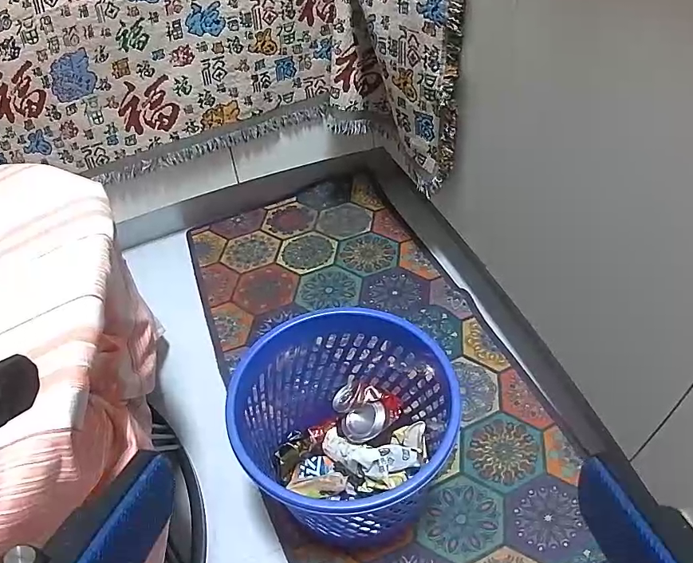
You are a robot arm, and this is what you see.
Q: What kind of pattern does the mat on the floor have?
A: Colorful hexagons with floral, mandala-like designs
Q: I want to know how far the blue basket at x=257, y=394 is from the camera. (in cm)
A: Roughly 57.6 centimetres
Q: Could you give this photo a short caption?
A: A blue plastic basket holding some trash stands on a colorful mat in the corner of a room.
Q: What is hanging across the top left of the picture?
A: It is a fringed cloth covered in colorful Chinese characters.
